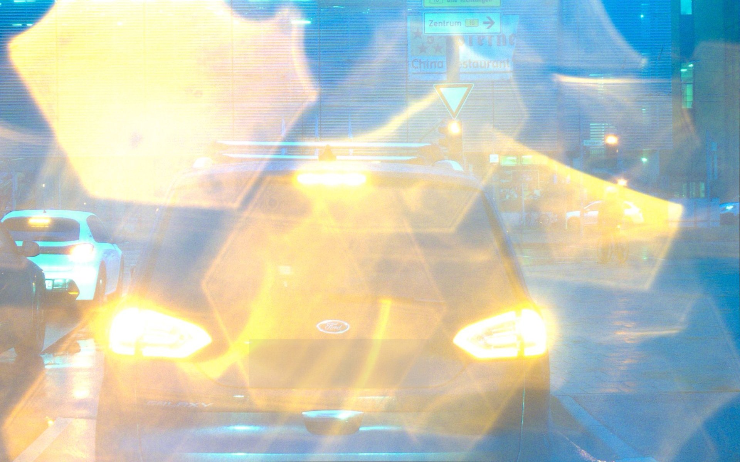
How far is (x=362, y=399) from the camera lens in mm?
4701

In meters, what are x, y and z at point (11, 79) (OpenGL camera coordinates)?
(-7.00, 2.86, -25.93)

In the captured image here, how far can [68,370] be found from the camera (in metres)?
17.7

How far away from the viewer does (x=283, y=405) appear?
185 inches

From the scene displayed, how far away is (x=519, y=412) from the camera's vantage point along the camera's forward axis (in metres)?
4.76

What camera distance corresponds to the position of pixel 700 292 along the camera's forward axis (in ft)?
65.3

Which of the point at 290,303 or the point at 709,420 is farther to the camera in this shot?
the point at 709,420

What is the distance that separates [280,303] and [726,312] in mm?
12497

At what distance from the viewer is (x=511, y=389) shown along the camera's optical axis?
475 centimetres

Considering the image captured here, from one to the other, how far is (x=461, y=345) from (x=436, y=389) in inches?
7.4

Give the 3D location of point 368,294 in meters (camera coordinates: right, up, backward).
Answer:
(0.00, -0.24, -4.74)

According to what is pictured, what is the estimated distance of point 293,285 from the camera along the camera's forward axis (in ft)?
15.3

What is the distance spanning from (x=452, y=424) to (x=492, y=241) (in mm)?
673

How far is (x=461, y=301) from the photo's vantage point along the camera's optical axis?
480 cm

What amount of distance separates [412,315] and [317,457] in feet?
1.97

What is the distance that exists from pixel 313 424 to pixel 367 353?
1.03 ft

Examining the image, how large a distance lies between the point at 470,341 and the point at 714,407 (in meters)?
5.55

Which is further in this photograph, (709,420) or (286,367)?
(709,420)

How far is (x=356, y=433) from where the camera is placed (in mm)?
4676

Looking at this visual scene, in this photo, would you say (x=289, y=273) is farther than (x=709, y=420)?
No

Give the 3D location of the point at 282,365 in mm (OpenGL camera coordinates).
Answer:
(-306, -501, -4759)
